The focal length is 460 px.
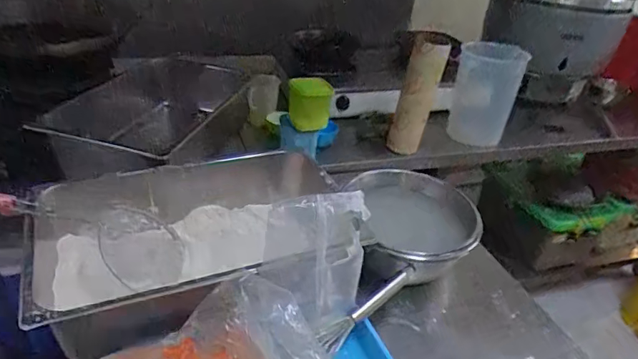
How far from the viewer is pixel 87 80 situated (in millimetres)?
1066

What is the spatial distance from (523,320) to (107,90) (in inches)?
40.69

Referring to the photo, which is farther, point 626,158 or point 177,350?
point 626,158

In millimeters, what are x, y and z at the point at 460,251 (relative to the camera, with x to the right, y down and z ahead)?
(256, 130, 832)

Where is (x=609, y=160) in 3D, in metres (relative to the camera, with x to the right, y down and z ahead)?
(1.086, -0.071, 1.721)

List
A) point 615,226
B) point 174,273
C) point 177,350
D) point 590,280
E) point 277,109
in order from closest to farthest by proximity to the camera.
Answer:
1. point 177,350
2. point 174,273
3. point 277,109
4. point 615,226
5. point 590,280

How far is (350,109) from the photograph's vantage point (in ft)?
4.53

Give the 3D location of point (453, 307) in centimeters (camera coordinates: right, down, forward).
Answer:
(25.1, 23.9, 85.6)

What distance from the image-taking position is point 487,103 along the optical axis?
134.7 cm

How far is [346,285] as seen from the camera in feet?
2.51

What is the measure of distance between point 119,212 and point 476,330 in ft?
2.27

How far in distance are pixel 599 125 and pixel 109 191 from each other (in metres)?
1.73

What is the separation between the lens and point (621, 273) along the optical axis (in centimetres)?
205.1

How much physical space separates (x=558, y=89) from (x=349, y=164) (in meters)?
0.85

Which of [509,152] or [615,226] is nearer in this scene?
[509,152]

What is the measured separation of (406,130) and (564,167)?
2.940 feet

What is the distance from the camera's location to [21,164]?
103.1cm

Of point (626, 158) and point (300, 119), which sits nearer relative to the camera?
point (300, 119)

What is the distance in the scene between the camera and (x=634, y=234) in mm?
2015

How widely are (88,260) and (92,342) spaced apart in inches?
7.23

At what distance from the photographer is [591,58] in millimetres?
1521

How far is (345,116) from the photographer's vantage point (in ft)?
4.61

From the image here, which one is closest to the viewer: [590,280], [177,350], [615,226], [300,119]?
[177,350]
